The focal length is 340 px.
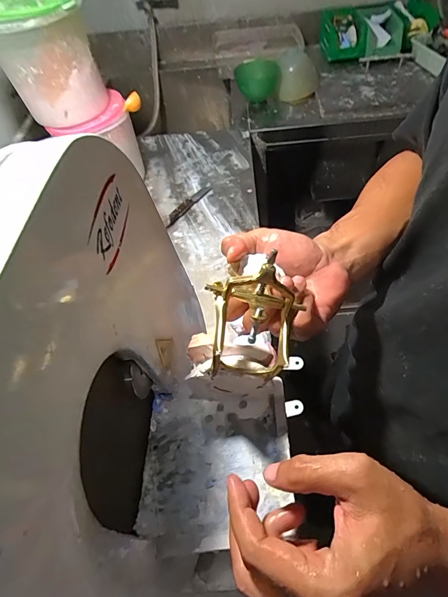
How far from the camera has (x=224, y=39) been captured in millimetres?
1094

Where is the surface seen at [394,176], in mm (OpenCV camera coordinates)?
(199, -140, 388)

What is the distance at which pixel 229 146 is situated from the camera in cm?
85.0

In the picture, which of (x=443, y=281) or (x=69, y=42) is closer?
(x=443, y=281)

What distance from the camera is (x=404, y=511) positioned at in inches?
7.14

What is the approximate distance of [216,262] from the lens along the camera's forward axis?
25.32 inches

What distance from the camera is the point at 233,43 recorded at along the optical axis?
1097mm

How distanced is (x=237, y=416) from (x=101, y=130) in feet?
1.948

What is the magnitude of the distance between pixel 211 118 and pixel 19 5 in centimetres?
77.4

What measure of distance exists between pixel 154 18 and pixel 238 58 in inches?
11.05

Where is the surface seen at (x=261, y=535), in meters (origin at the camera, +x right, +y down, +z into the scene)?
(0.021, 0.131, 0.185)

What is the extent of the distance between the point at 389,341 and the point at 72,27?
65.4 centimetres

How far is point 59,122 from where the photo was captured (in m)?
0.649

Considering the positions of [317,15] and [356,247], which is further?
[317,15]

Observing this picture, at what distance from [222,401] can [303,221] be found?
3.843 feet

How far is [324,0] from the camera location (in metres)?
1.087

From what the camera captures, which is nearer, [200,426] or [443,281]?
[443,281]

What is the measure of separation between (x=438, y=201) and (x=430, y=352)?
4.45 inches

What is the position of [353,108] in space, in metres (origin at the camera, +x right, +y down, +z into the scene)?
(0.332, -0.478, 0.861)

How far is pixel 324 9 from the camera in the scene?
3.599 feet

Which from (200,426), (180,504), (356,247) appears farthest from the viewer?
(356,247)

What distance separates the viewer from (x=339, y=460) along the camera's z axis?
199 mm

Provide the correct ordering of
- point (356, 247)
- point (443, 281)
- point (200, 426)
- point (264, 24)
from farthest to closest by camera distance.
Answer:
1. point (264, 24)
2. point (356, 247)
3. point (200, 426)
4. point (443, 281)
